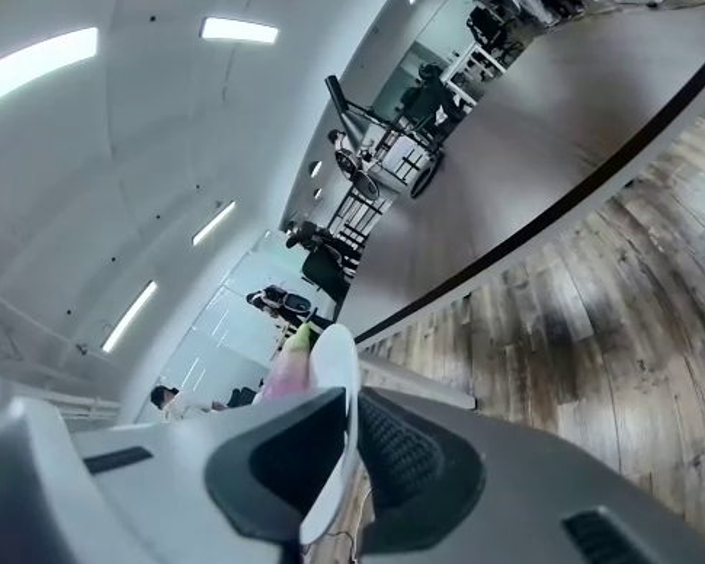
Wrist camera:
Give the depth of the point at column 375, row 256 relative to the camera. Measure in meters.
0.857 meters

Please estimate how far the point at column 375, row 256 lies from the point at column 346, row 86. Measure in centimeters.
522.5 centimeters

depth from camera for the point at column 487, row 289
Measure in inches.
47.9 inches

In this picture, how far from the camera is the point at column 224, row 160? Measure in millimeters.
3936 millimeters

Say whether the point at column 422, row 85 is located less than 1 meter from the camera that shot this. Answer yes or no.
no

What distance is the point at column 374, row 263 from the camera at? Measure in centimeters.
83.1 centimeters

